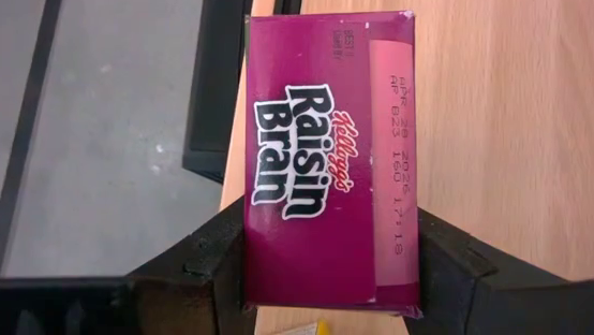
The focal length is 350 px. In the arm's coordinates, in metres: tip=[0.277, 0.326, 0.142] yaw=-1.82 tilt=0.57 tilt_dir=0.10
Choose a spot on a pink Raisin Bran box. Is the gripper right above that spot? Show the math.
Pink Raisin Bran box: at (330, 153)
Where the gripper would land: (320, 206)
Offset right in the picture ≈ 0.007 m
Offset up in the picture ≈ 0.011 m
Picture right, in the arm's axes = (cos(yaw), sin(yaw)) = (cos(-1.82), sin(-1.82)) = (-0.247, -0.969)
Picture up, in the arm's axes = (-sin(yaw), cos(yaw)) = (0.969, -0.247)
Move = offset right × picture right + offset up × picture up = 0.007 × (-0.247, -0.969) + 0.011 × (0.969, -0.247) = (0.009, -0.009) m
New position = tip + move = (0.277, 0.326) + (0.009, -0.009) = (0.286, 0.317) m
Length of the move = √(0.009² + (-0.009)²) = 0.013 m
Lined up (within 0.02 m)? 0.013 < 0.02, so yes
